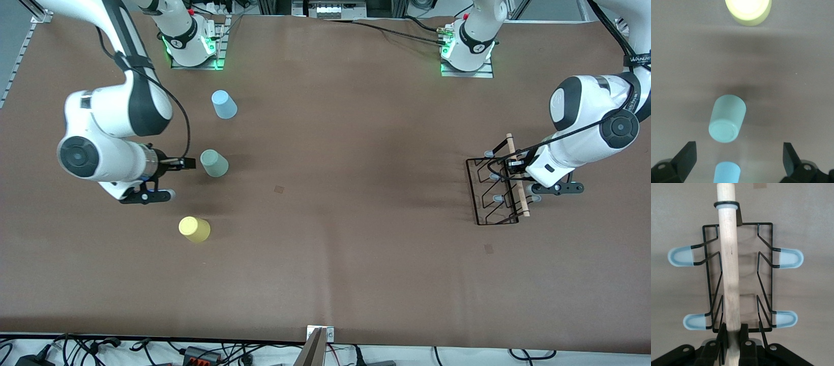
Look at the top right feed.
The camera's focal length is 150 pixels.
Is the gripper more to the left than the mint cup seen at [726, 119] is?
no
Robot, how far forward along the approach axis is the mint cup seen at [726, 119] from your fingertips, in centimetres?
10.3
